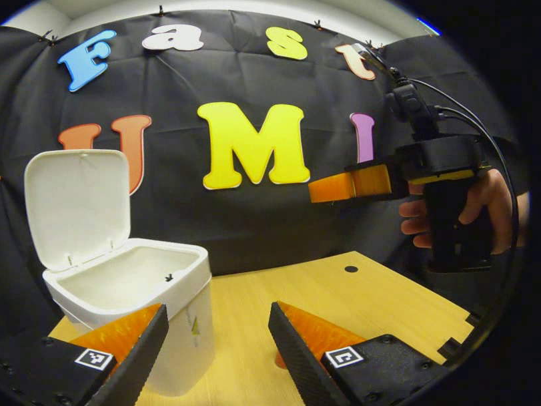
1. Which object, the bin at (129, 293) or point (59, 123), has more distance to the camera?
Point (59, 123)
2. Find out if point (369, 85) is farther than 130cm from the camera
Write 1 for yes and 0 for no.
0
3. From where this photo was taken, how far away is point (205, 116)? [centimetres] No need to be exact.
57cm
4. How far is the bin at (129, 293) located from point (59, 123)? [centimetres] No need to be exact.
64cm
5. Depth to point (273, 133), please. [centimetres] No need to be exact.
65cm
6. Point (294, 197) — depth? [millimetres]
693mm
